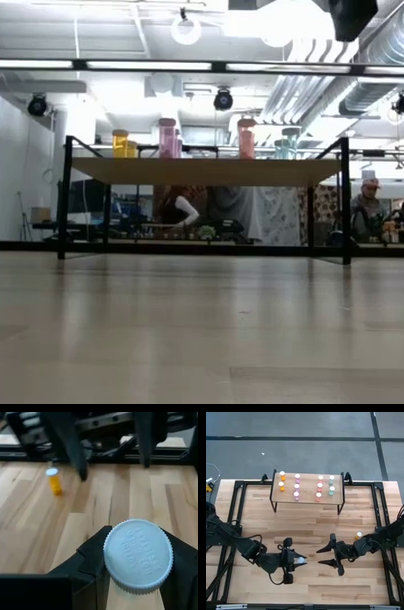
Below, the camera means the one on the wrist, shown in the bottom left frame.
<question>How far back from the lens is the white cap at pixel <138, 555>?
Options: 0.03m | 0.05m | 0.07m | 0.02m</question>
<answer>0.07m</answer>
